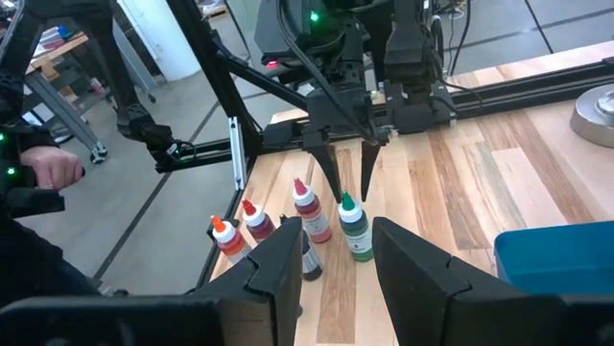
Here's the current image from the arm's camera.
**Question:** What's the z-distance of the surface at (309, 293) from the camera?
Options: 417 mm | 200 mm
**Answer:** 417 mm

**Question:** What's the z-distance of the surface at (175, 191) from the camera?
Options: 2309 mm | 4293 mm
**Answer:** 2309 mm

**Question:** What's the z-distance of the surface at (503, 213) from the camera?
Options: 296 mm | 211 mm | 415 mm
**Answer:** 415 mm

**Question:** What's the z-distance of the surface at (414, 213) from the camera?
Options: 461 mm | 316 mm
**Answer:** 461 mm

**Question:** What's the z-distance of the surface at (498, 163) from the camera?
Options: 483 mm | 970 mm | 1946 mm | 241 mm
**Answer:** 483 mm

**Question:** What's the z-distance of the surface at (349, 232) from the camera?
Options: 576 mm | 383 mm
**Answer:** 383 mm

